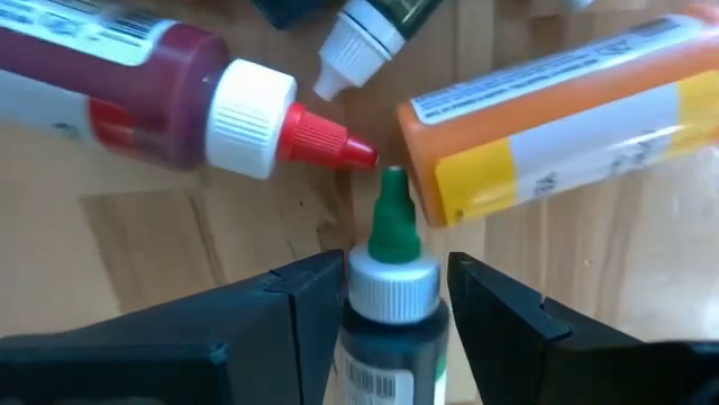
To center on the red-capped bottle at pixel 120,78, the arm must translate left.
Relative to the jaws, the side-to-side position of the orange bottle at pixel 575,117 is 3.5 centimeters to the right.
